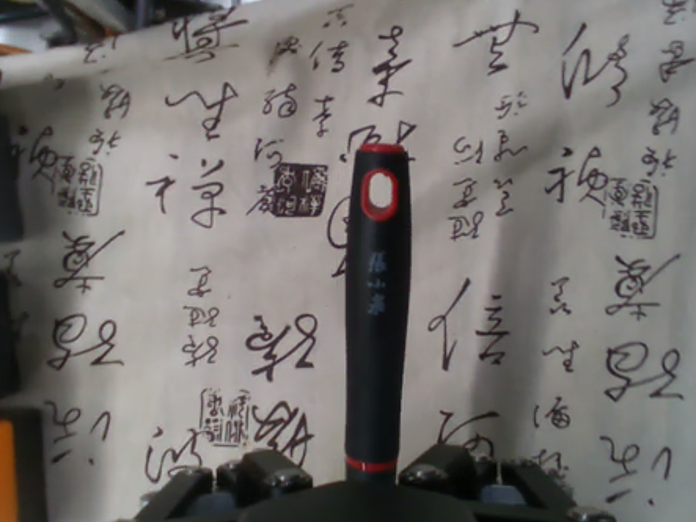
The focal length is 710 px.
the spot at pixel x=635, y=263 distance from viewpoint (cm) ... 38.1
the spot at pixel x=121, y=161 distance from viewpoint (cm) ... 39.6
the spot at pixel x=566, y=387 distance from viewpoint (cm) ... 38.4
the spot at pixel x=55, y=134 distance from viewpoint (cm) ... 40.2
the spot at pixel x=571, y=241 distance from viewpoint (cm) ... 38.4
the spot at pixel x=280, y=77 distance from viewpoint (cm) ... 39.0
